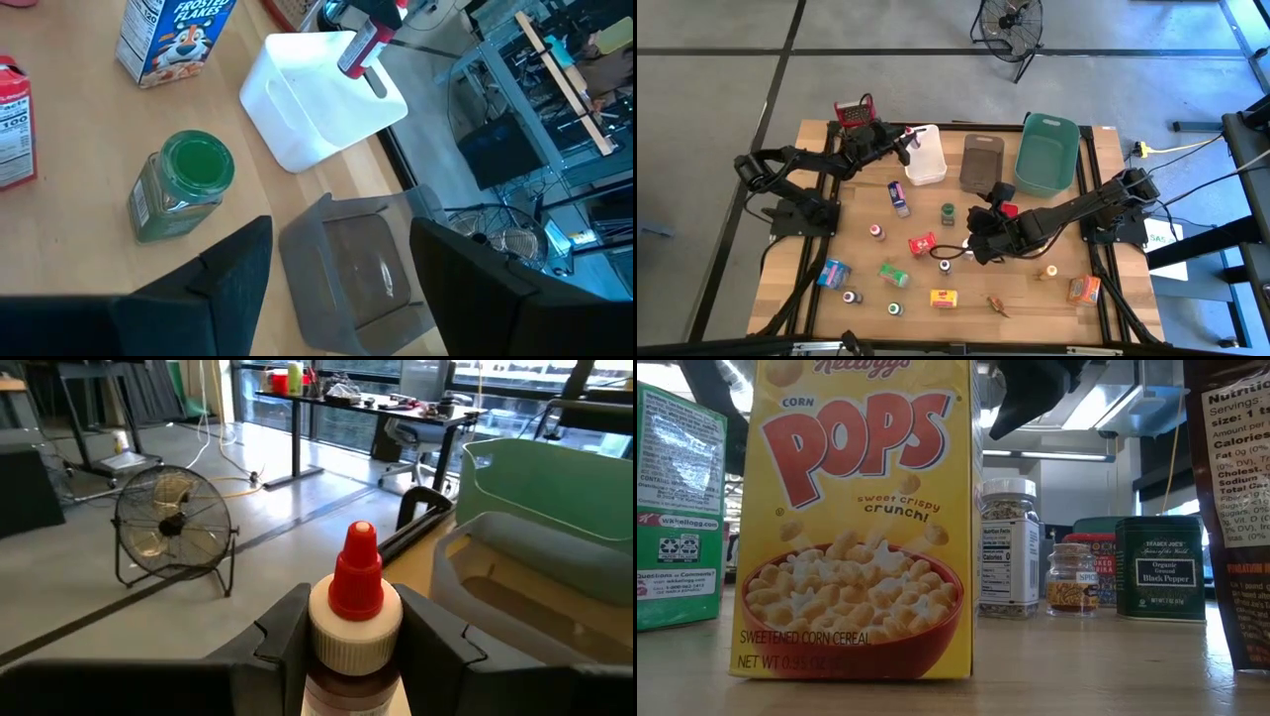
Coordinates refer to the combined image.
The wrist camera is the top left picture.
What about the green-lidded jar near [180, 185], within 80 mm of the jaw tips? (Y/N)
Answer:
N
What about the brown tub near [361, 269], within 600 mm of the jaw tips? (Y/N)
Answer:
Y
